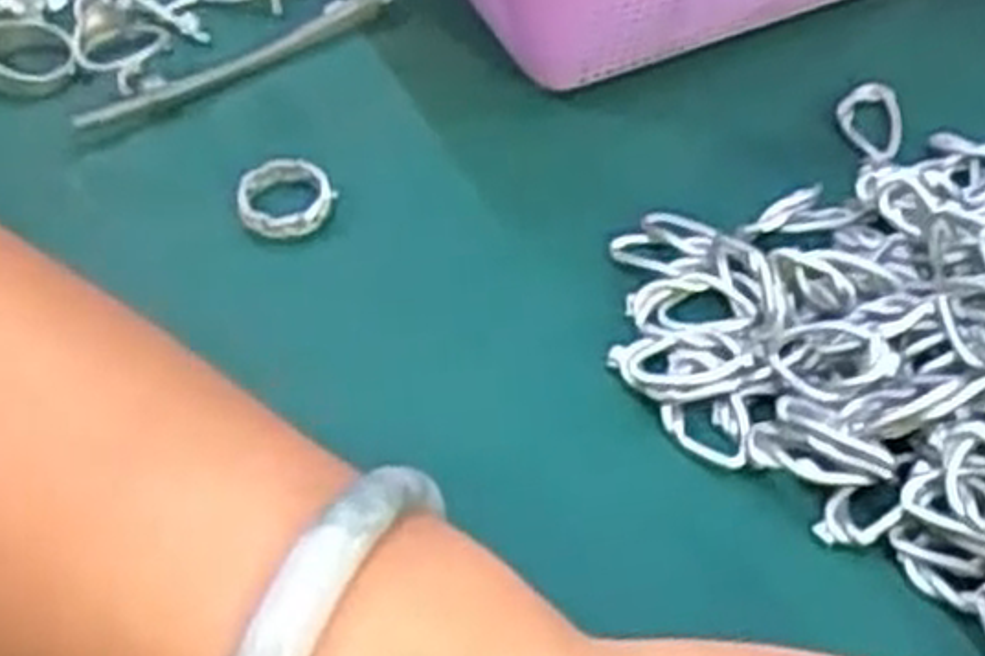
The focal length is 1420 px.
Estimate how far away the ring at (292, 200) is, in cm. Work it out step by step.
Edges: (235, 199), (337, 199)
Actual span ≈ 2.8 cm
Apparent span = 337 − 235 = 102 px
Depth = focal length × actual span ÷ apparent span = 1420 × 2.8 ÷ 102 = 39.0 cm
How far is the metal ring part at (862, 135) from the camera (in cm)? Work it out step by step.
Edges: (872, 81), (872, 167)
Actual span ≈ 2.6 cm
Apparent span = 167 − 81 = 86 px
Depth = focal length × actual span ÷ apparent span = 1420 × 2.6 ÷ 86 = 42.9 cm
